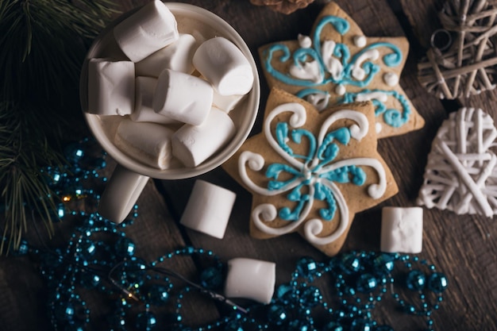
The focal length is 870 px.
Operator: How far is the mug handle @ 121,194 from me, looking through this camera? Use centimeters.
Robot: I'd say 42.9 cm.
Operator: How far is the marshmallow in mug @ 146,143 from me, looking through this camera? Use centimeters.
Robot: I'd say 41.2 cm.
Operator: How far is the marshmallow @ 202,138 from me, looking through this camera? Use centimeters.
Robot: I'd say 40.8 cm.
